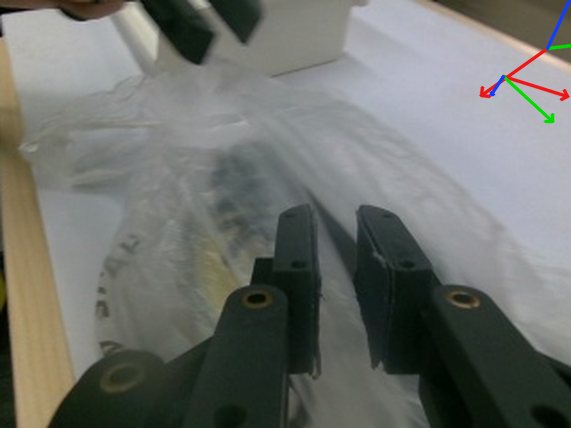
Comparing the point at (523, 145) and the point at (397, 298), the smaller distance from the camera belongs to the point at (397, 298).
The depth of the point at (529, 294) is 211 mm.
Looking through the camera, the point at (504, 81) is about 382 mm away.
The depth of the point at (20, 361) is 211 mm.
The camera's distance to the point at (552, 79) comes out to 383 mm.
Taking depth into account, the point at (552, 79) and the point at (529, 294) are 287 mm apart.
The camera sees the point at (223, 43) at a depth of 335 mm.
